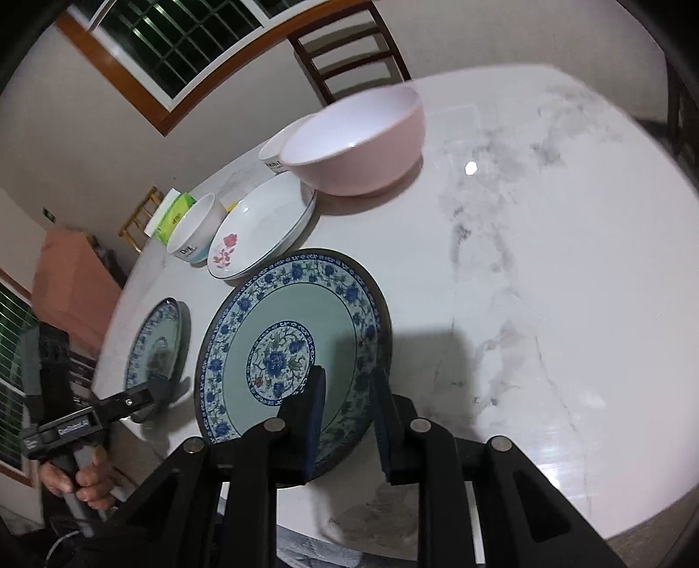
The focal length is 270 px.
distance from the surface at <506, 368> to the round marble table located at <545, 261>? Use a full sentence.
Answer:
The distance from the surface at <506, 368> to the round marble table located at <545, 261> is 3.3 in.
Guess how far the round marble table located at <545, 261> is from the lens. Use a full sentence.
Answer:
Relative to the camera, the round marble table located at <545, 261> sits at a depth of 5.8 in.
depth check: the surface at <373, 253> vs the surface at <431, 393>, which is farther
Use a full sentence.
Answer:
Given the surface at <373, 253> and the surface at <431, 393>, the farther one from the lens is the surface at <373, 253>.
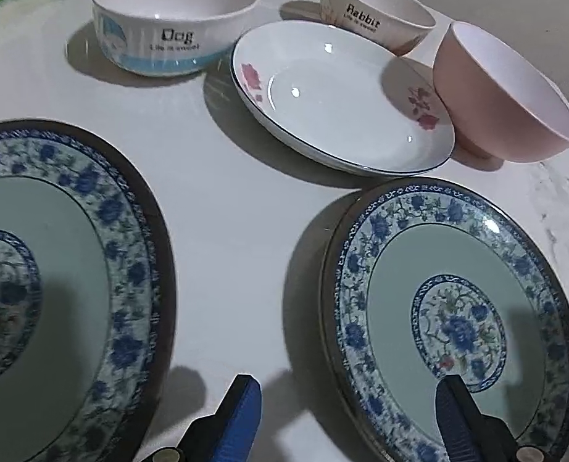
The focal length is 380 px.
distance from the surface at <374, 179> to the pink bowl located at <500, 107>? Use a full sentence.
Answer:
The distance from the surface at <374, 179> to the pink bowl located at <500, 107> is 4.3 in.
Guess how far the surface at <65, 325> is from the lens. Use a full sentence.
Answer:
Relative to the camera, the surface at <65, 325> sits at a depth of 5.5 in.
depth check: the surface at <523, 126> vs the surface at <547, 232>, which is farther
Use a full sentence.
Answer:
Given the surface at <523, 126> and the surface at <547, 232>, the farther one from the lens is the surface at <547, 232>.
